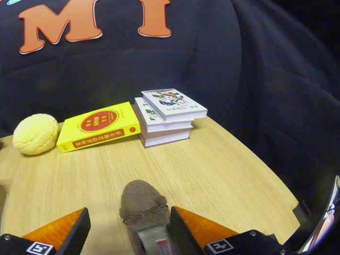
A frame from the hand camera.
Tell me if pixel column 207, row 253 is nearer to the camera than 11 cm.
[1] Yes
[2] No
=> 1
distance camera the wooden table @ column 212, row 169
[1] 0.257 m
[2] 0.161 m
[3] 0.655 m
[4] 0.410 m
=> 4
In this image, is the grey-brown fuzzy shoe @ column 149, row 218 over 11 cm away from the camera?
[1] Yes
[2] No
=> 1
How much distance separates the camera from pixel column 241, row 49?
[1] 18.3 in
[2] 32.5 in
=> 2
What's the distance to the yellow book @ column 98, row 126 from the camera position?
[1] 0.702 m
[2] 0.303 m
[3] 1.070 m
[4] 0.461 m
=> 4
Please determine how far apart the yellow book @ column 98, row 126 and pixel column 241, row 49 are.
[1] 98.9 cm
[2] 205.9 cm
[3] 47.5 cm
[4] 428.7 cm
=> 1
